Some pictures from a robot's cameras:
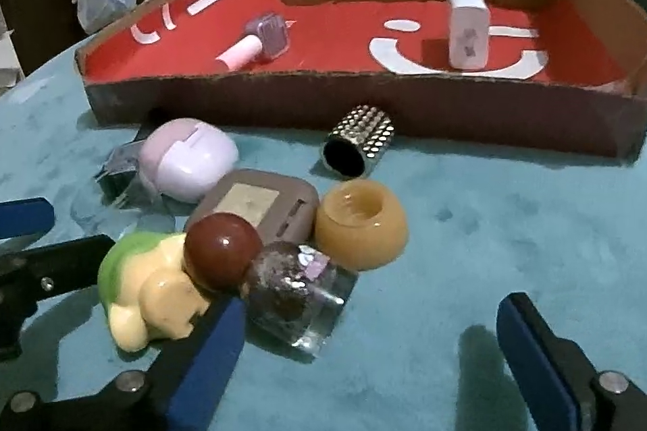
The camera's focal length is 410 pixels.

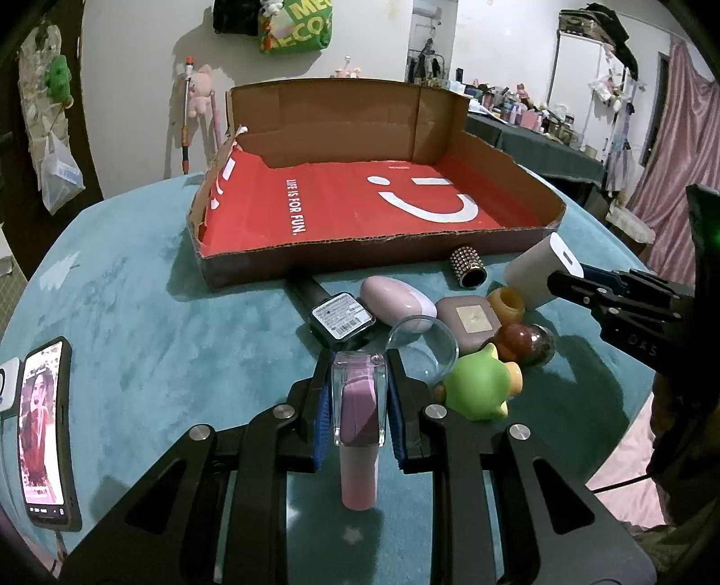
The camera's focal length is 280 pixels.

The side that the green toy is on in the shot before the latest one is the left.
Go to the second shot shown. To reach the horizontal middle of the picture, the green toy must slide left.
